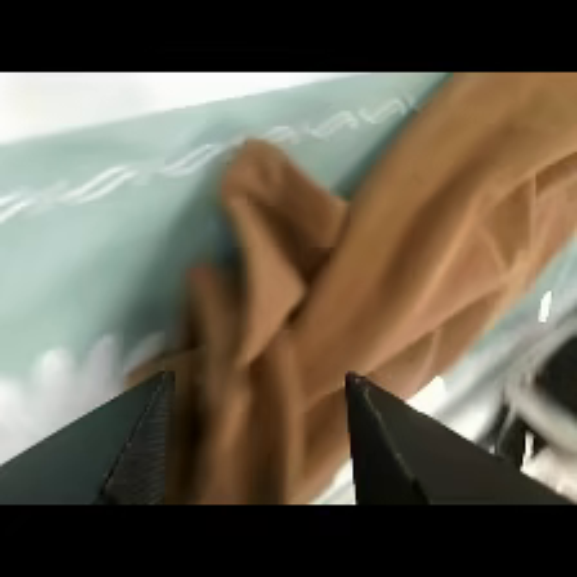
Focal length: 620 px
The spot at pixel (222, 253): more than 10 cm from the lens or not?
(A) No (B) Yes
B

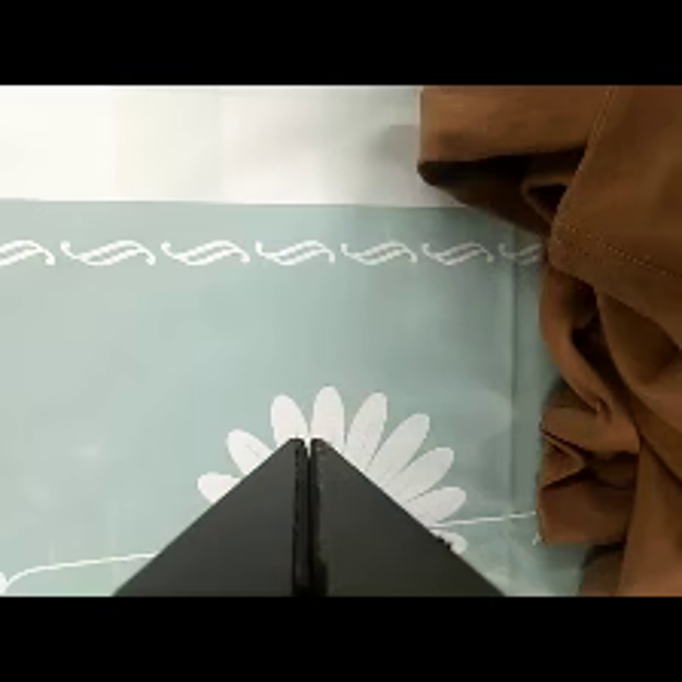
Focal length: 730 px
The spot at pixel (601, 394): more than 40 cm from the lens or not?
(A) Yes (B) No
B

